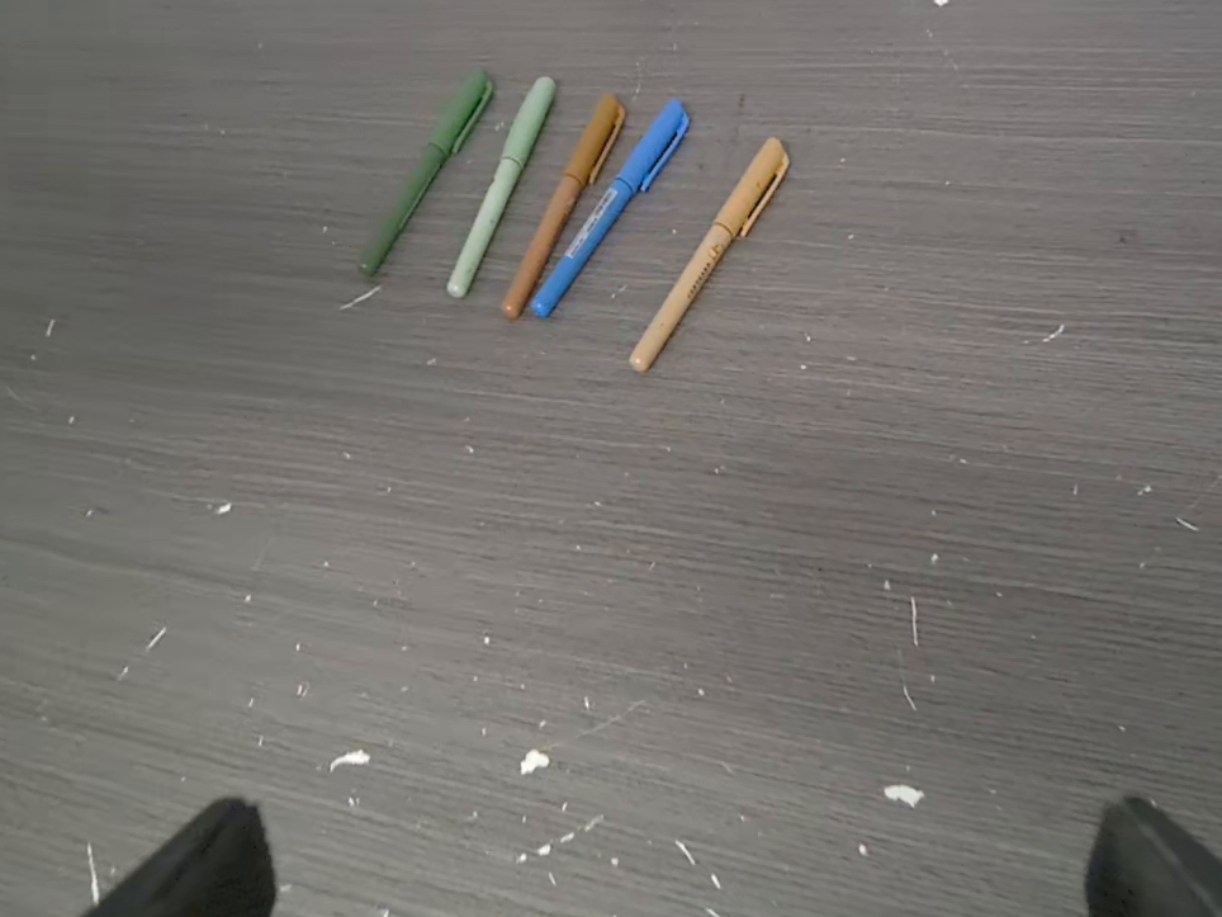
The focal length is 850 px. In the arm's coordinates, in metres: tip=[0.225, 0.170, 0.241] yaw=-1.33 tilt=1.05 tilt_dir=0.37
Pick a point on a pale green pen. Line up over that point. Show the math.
Pale green pen: at (548, 88)
Going straight down, the gripper lands at: (826, 902)
Error right in the image: about -0.120 m
Error up in the image: about 0.378 m
Image right, in the arm's axes = (cos(yaw), sin(yaw)) = (cos(-1.33), sin(-1.33)) = (0.238, -0.971)
Image up, in the arm's axes = (-sin(yaw), cos(yaw)) = (0.971, 0.238)
Move = error right * image right + error up * image up = -0.120 * (0.238, -0.971) + 0.378 * (0.971, 0.238) = (0.338, 0.206) m
New position = tip + move = (0.225, 0.170) + (0.338, 0.206) = (0.563, 0.376) m
Length of the move = sqrt(0.338^2 + 0.206^2) = 0.396 m
Lined up already (within 0.02 m)? 0.396 >= 0.02, so no
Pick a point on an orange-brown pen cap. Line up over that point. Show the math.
Orange-brown pen cap: at (767, 173)
Going straight down, the gripper lands at: (826, 902)
Error right in the image: about 0.000 m
Error up in the image: about 0.298 m
Image right, in the arm's axes = (cos(yaw), sin(yaw)) = (cos(-1.33), sin(-1.33)) = (0.238, -0.971)
Image up, in the arm's axes = (-sin(yaw), cos(yaw)) = (0.971, 0.238)
Move = error right * image right + error up * image up = 0.000 * (0.238, -0.971) + 0.298 * (0.971, 0.238) = (0.289, 0.071) m
New position = tip + move = (0.225, 0.170) + (0.289, 0.071) = (0.514, 0.241) m
Length of the move = sqrt(0.289^2 + 0.071^2) = 0.298 m
Lined up already (within 0.02 m)? 0.298 >= 0.02, so no
